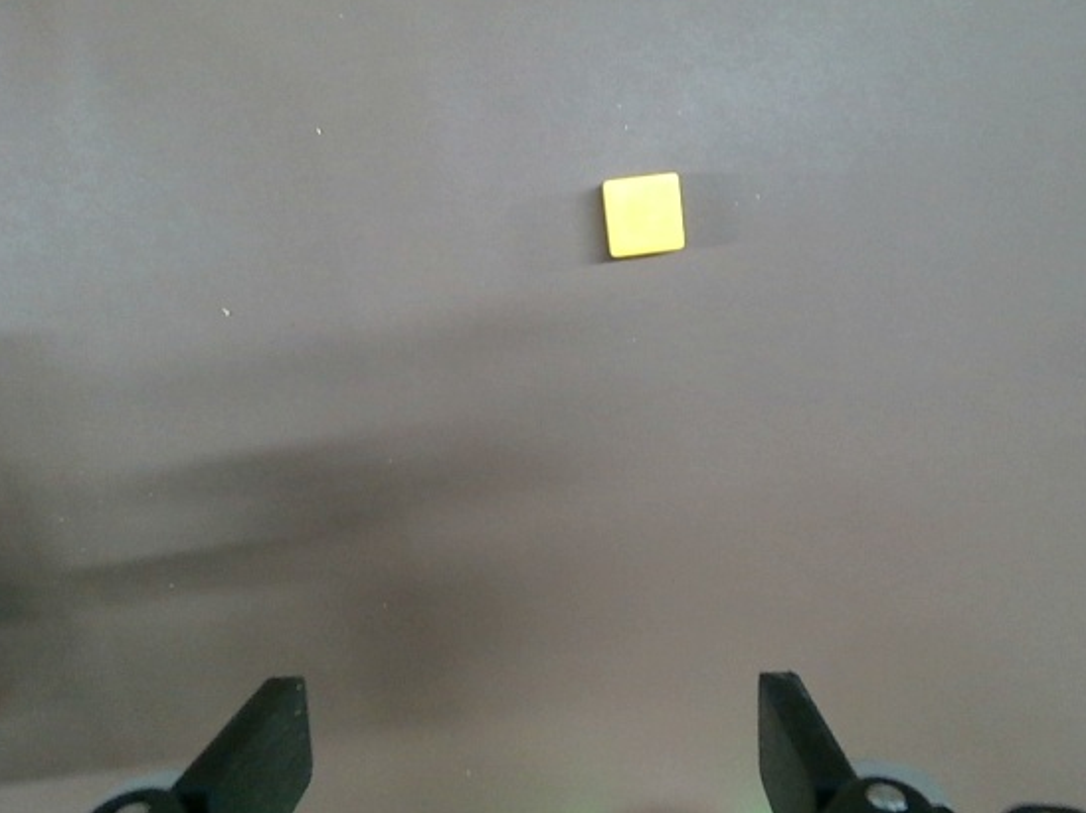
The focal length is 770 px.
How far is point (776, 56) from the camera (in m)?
0.519
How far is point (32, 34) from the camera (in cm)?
52.1
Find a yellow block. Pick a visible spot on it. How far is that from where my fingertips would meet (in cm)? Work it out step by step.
Where the fingertips would meet: pixel (534, 687), depth ≈ 16.4 cm
Yellow block: pixel (643, 206), depth ≈ 50.8 cm
Forward = object depth - fingertip depth = 50.8 - 16.4 = 34.4 cm
Right of the fingertips ≈ 5.0 cm
Down from the fingertips ≈ -19.4 cm
Distance = sqrt(forward^2 + right^2 + down^2) = sqrt(34.4^2 + 5.0^2 + (-19.4)^2) = 39.8 cm
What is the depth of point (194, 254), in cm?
55.9
